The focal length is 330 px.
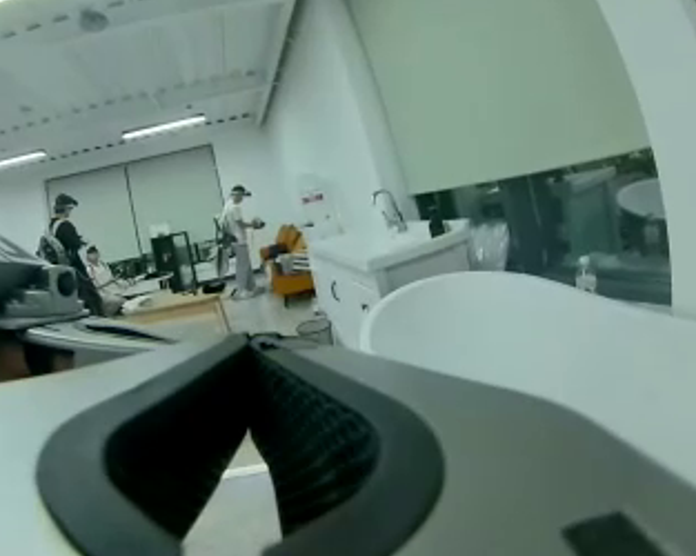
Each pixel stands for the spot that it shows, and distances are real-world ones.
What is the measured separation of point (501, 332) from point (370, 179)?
1321mm

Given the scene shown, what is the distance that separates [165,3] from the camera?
1.590 metres

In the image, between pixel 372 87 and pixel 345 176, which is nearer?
pixel 372 87

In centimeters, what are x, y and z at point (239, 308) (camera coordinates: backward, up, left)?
(-385.5, -38.6, 123.2)

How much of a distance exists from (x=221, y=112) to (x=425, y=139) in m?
3.180

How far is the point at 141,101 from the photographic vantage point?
299.2 centimetres

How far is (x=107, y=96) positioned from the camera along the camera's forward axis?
8.915 feet

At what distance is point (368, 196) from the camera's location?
90.15 inches

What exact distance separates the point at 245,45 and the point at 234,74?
0.646 m

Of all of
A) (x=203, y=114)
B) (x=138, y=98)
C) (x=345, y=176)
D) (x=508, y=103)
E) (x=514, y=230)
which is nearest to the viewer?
(x=508, y=103)

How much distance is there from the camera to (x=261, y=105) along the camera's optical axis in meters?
3.895

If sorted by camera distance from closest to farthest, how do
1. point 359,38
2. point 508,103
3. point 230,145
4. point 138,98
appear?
point 508,103, point 359,38, point 138,98, point 230,145

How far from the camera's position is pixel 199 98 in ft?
10.599

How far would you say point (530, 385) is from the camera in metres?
1.128

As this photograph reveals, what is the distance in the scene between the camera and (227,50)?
2679mm

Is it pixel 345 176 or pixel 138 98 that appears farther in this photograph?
pixel 138 98

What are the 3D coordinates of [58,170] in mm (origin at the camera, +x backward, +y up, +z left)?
(-3215, 1208, 3800)

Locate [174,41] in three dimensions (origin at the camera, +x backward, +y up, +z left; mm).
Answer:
(-2216, 2100, 1506)

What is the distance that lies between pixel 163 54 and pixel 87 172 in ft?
7.359

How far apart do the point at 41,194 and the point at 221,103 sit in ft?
9.333

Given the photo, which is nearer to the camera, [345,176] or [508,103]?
[508,103]

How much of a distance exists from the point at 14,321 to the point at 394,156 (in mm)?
2142

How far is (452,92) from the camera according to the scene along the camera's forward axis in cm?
141.0
